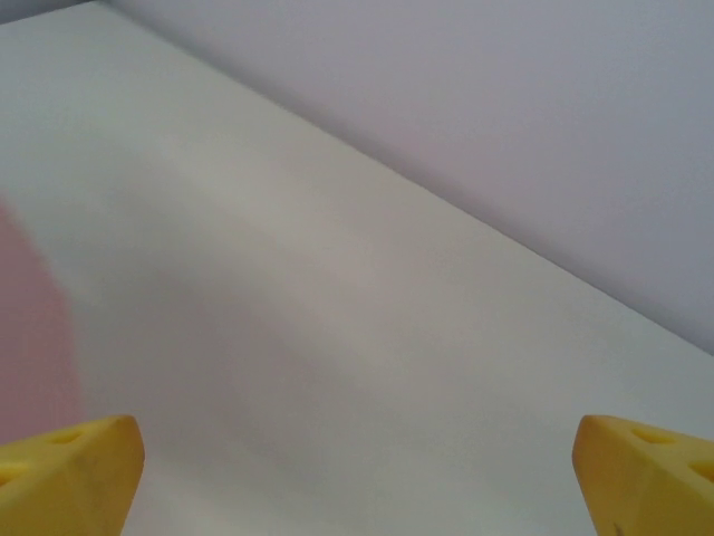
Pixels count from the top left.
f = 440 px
**What's the range from the camera to the table at (335,335)?**
42.5 cm.

**Work out how far the point at (262,147) is from the camera's viewpoint.**
Looks like 57.2 cm.

**What's the depth to the pale wall at (502,101)?**
Depth: 48.7 cm.

**When you look at this picture and think about how far things are from the camera, which would you say is nearer, the point at (688,36) or the point at (73,158)?**
It looks like the point at (688,36) is nearer.

**camera to the point at (363,386) distance pls**
Approximately 39.9 cm.

